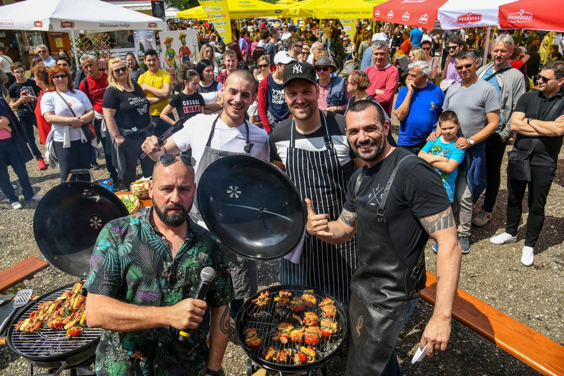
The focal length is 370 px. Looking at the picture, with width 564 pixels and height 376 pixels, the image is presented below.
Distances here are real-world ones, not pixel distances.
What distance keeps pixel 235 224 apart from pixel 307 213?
1.72ft

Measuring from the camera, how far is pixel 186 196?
207 cm

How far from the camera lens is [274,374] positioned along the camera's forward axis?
2.93 meters

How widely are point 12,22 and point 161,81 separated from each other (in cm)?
693

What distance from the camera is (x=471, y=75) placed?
4.67m

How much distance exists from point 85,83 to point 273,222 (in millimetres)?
6308

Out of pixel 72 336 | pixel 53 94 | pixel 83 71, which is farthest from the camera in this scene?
pixel 83 71

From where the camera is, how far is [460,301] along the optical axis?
3348mm

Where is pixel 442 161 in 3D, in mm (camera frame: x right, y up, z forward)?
(1939, 325, 4438)

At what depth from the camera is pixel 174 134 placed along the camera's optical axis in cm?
322

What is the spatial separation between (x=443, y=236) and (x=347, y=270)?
1.10 meters

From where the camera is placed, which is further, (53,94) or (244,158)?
(53,94)

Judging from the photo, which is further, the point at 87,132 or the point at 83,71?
the point at 83,71

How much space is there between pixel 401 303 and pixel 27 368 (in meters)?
3.53

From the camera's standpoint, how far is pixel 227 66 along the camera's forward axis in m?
7.47

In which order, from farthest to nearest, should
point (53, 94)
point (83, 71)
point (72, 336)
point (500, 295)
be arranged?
point (83, 71) > point (53, 94) > point (500, 295) > point (72, 336)

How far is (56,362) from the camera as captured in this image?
102 inches

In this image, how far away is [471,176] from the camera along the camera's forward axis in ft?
15.2

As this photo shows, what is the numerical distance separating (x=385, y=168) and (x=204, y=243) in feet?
3.77

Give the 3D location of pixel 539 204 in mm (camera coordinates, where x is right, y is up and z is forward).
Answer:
(3116, -202, 4449)

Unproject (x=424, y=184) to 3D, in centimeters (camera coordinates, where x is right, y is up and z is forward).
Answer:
(78, 2, 200)

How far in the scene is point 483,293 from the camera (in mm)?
4238

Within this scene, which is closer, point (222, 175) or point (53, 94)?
point (222, 175)
